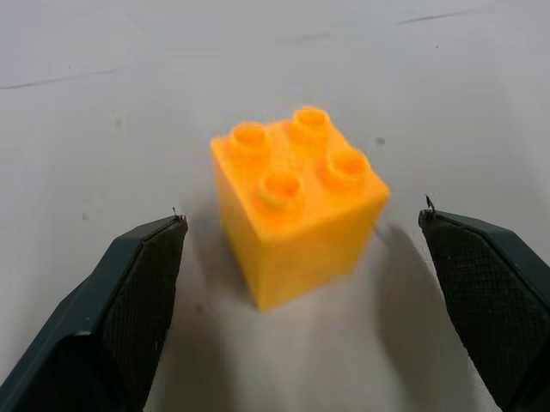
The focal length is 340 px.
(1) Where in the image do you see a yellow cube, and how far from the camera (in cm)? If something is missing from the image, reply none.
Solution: (296, 206), 7.3 centimetres
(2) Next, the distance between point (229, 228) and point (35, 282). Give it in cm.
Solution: The distance is about 6.1 centimetres.
